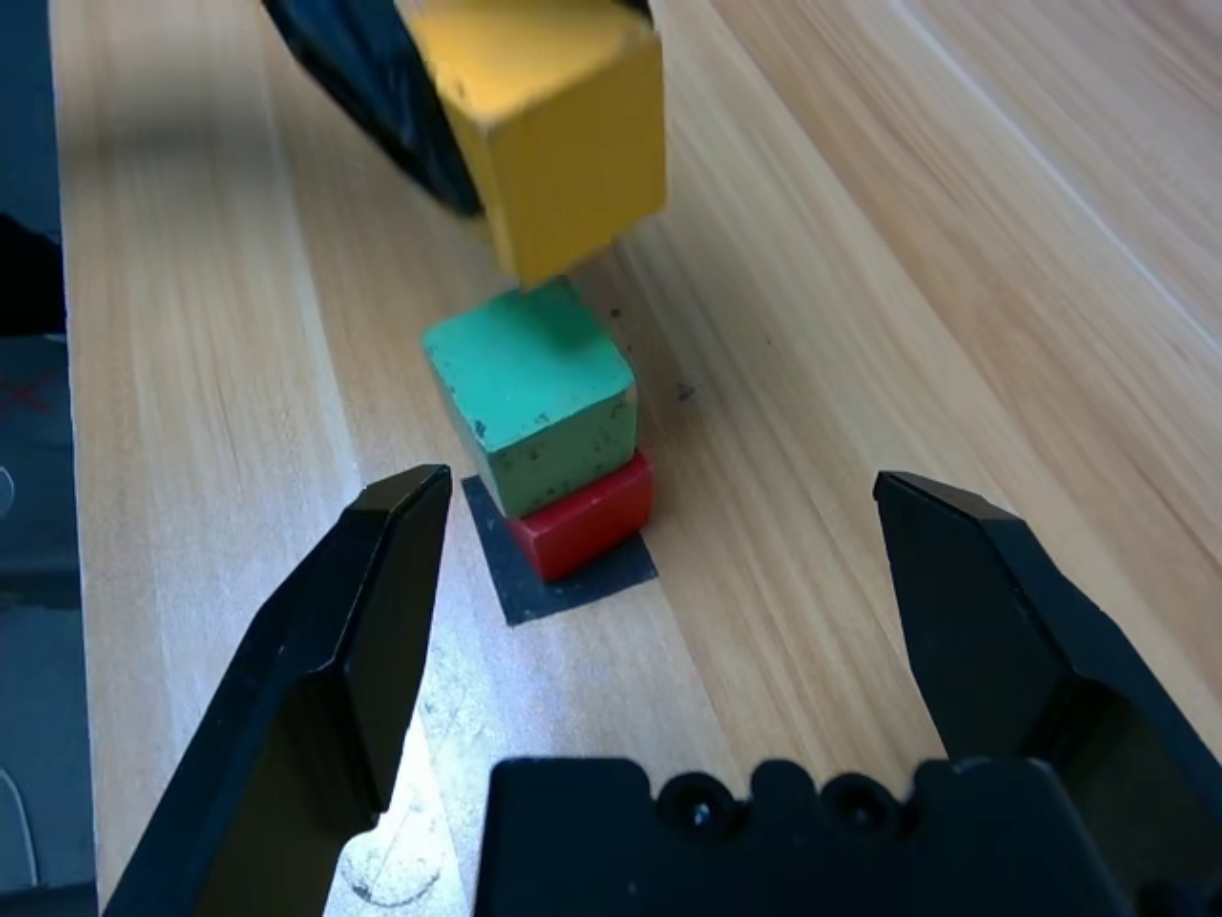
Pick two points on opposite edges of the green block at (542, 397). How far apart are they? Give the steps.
Real size ≈ 5.6 cm
Opposite edges: (493, 298), (586, 484)
Size in pixels = √((586 − 493)² + (484 − 298)²) = 208 px
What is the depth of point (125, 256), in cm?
31.3
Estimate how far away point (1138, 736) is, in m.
0.073
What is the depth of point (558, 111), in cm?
13.7
